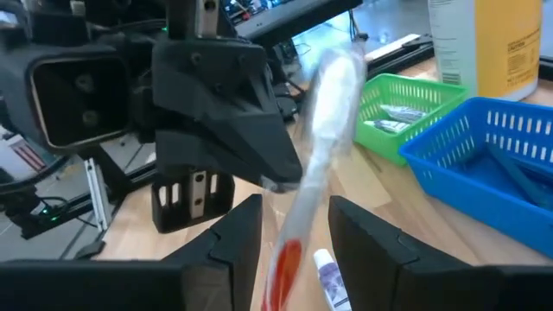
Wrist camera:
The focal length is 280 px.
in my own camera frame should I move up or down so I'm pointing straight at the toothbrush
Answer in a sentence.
Move the hand up.
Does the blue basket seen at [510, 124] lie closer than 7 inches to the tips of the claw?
No.
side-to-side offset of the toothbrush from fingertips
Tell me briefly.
About 0.6 inches right.
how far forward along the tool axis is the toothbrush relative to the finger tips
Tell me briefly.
About 0.7 inches, forward only.
